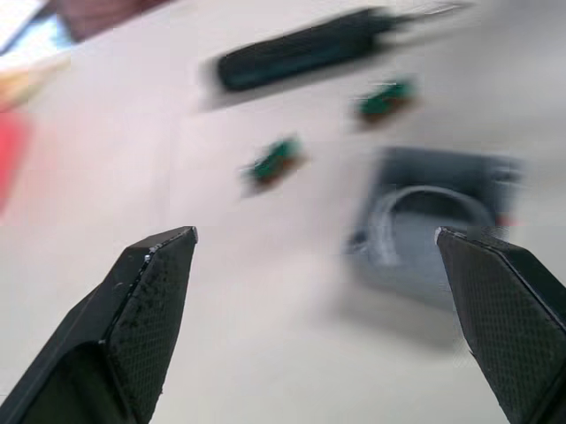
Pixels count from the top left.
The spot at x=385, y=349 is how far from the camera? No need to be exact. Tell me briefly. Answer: The spot at x=385, y=349 sits about 18 cm away.
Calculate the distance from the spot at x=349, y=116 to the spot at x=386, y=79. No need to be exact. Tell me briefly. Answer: Estimated: 5 cm.
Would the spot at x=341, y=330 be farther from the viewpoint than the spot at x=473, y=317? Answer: Yes.
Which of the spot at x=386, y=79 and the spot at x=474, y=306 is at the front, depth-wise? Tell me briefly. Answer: The spot at x=474, y=306 sits closer.
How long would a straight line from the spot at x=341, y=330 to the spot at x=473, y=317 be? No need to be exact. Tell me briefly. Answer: I'd say 12 cm.
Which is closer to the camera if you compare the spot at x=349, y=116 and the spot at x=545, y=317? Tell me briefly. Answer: It looks like the spot at x=545, y=317 is nearer.
